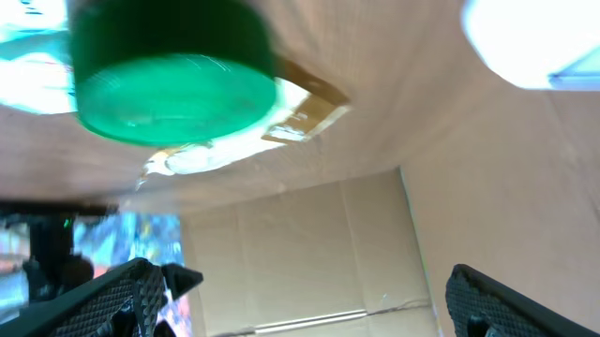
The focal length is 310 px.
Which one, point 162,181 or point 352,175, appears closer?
point 162,181

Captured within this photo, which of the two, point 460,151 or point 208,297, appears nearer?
point 460,151

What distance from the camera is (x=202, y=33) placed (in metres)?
0.132

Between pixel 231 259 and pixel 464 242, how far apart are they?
0.767 metres

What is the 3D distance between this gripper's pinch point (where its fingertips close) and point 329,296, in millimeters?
1041

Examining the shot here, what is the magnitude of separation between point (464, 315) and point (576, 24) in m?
0.147

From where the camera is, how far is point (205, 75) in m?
0.140

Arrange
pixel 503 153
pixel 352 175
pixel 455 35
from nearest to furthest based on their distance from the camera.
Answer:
pixel 455 35 < pixel 503 153 < pixel 352 175

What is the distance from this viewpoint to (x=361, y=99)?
33.8 cm

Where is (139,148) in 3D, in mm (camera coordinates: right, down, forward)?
(-190, -25, 355)

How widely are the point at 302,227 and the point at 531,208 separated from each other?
0.747 m

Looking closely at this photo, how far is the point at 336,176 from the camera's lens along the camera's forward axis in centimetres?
88.9

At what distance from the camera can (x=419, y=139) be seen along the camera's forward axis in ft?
1.987

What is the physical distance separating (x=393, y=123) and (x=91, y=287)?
1.435 ft

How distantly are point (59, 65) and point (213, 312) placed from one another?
1.118m

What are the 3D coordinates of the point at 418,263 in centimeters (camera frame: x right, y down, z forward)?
(39.5, 31.8, 102.1)

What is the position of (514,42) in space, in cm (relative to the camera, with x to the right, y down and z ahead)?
(12.6, -7.5, 17.8)

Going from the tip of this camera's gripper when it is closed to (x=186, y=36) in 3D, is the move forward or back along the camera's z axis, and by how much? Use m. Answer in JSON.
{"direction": "forward", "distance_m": 0.031}

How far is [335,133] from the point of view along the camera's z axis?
44.8 centimetres

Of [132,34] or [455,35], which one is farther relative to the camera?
[455,35]

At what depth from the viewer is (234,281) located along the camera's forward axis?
108.5 centimetres

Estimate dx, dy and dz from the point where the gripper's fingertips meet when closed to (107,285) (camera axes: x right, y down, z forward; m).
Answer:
(-0.047, -0.005, -0.021)

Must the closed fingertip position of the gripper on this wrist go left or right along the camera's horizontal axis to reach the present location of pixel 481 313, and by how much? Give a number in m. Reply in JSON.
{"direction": "right", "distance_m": 0.048}

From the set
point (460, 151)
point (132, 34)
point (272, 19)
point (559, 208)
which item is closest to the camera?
point (132, 34)

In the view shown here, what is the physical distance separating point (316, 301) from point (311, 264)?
0.129 meters

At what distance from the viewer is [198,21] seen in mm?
133

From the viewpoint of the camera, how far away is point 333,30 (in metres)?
0.207
